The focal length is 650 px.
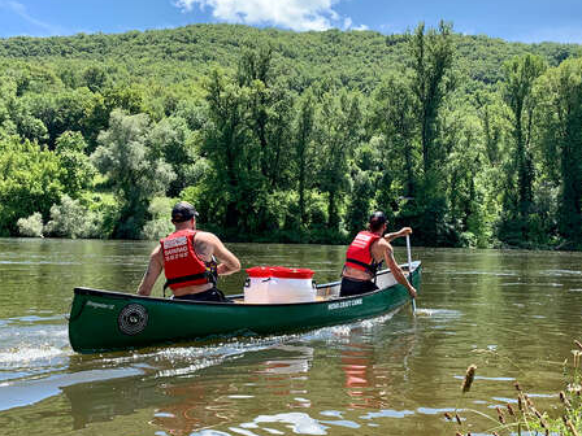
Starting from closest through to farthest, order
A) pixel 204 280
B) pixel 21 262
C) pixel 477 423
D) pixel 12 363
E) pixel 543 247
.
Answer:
pixel 477 423, pixel 12 363, pixel 204 280, pixel 21 262, pixel 543 247

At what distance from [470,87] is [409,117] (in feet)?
100

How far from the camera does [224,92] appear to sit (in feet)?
148

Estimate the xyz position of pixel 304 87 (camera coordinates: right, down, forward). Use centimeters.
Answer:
(111, -1053, 5217)

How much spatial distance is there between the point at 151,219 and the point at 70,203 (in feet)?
20.1

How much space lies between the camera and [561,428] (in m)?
3.02

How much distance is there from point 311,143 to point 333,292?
35053mm

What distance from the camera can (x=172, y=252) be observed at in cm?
824

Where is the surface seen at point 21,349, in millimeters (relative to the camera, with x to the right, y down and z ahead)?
(-3157, 1548, 7813)

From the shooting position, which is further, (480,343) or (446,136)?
(446,136)

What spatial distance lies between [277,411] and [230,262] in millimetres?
3288

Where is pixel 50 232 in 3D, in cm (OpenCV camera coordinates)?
(-1625, 101, 4485)

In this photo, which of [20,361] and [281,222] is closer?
[20,361]

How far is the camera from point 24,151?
53976 millimetres

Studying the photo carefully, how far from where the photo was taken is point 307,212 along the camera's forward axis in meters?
46.5

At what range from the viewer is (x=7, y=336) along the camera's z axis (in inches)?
339

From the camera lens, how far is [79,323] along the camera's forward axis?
746 centimetres

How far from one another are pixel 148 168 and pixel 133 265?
23225 mm

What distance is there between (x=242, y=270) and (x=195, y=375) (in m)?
13.6

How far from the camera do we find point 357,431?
15.9 feet

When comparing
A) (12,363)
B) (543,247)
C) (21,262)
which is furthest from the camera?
(543,247)

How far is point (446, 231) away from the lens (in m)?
43.7

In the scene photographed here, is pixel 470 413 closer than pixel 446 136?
Yes
